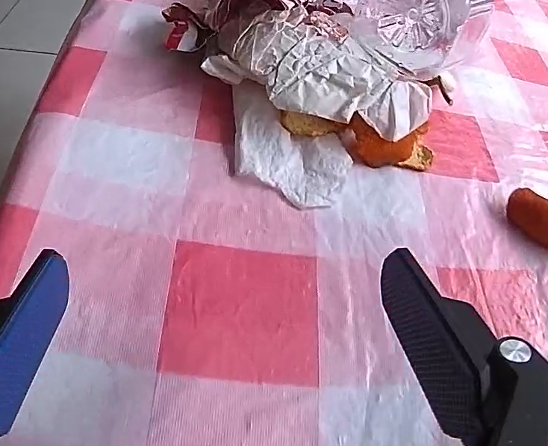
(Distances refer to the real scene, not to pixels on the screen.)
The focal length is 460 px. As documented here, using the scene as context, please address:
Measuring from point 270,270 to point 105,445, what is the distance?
91 millimetres

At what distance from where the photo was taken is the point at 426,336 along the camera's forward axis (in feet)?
0.31

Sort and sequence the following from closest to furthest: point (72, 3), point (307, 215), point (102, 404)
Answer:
point (102, 404) → point (307, 215) → point (72, 3)

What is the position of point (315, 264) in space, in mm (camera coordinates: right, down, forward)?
(17, 17, 186)

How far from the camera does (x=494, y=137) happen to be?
258mm

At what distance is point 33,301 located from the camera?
0.304 feet

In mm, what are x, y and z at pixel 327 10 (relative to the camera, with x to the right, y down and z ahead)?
(33, -119, 241)

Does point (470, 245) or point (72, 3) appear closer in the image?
point (470, 245)

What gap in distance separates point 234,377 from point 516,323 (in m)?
0.13

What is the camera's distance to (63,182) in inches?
7.08

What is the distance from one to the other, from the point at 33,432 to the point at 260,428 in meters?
0.07

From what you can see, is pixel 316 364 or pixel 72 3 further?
pixel 72 3

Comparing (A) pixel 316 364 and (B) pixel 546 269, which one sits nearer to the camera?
(A) pixel 316 364

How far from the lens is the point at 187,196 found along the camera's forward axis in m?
0.19

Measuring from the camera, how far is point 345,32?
222 millimetres

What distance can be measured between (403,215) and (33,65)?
85.7 centimetres

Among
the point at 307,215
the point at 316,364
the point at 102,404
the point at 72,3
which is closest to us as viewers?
the point at 102,404

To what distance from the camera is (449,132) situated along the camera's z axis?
0.25m

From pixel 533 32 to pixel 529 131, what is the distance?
162 millimetres

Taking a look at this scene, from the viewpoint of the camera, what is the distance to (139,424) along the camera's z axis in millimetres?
137

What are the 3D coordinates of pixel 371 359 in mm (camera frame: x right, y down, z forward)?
(37, 52, 167)

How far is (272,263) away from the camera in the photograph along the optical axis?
0.18 m
